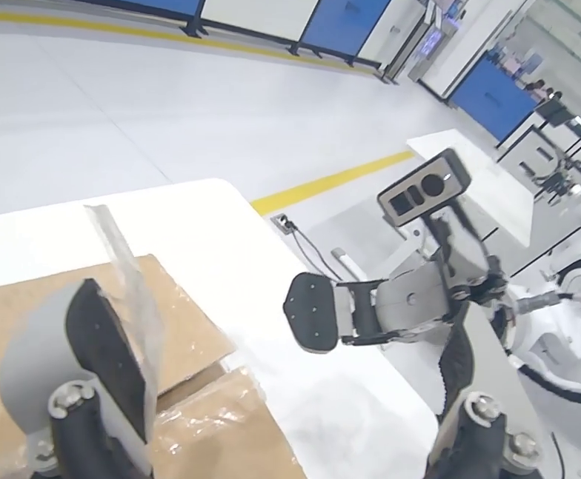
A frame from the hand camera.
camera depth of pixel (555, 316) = 288 mm.
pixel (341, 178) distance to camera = 2409 mm.
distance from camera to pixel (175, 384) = 220 mm.
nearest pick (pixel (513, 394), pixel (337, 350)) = Pixel (513, 394).
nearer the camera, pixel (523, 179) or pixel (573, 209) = Pixel (573, 209).
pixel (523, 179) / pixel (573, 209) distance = 1398 mm.
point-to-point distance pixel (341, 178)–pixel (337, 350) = 1959 mm.
